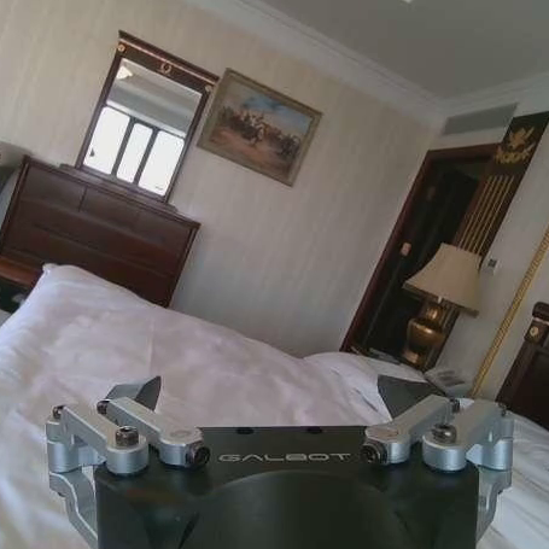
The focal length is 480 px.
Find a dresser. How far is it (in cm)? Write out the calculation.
Pixel: (69, 216)
Endpoints: (10, 203), (185, 258)
Apparent span = sqrt((185 - 10)^2 + (258 - 203)^2) = 183 px
Real span: about 111.2 cm
Depth = focal length * real span / apparent span = 480 * 111.2 / 183 = 291.7 cm
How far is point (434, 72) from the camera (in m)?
3.325
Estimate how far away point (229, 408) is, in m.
1.051
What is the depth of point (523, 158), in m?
2.762
